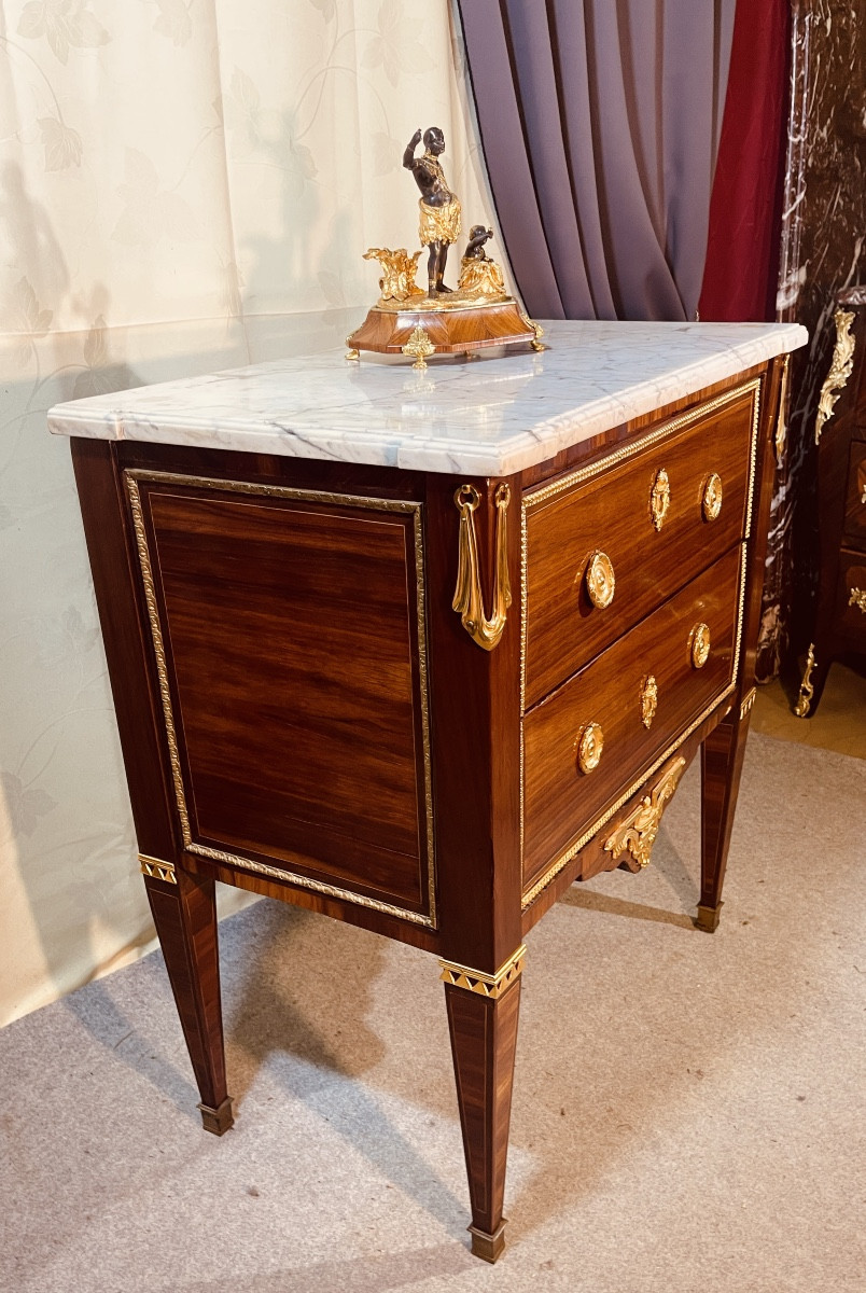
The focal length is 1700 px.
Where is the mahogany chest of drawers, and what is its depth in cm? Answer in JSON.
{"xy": [428, 673], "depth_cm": 187.9}
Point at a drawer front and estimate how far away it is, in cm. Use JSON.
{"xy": [625, 713], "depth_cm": 217.1}
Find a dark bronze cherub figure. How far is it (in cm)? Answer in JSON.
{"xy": [433, 205], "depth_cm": 225.9}
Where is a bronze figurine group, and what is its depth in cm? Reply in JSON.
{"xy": [440, 302], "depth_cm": 220.0}
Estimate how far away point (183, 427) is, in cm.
190.8
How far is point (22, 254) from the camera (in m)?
2.337
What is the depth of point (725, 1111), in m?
2.354
